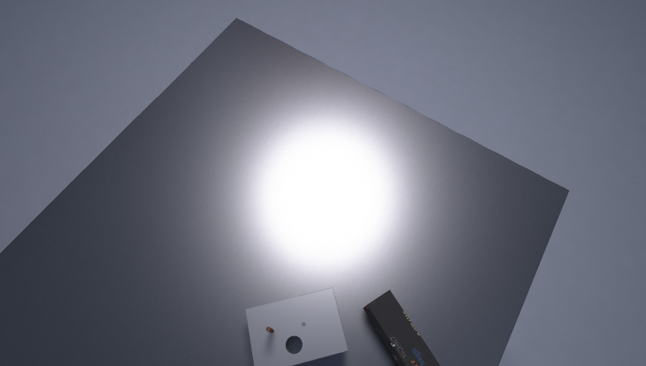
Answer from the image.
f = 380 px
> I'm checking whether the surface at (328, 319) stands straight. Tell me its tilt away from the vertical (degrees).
90
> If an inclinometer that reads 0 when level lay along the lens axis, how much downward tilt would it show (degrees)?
66
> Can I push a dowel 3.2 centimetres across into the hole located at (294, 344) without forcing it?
No
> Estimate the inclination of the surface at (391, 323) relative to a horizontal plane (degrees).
0
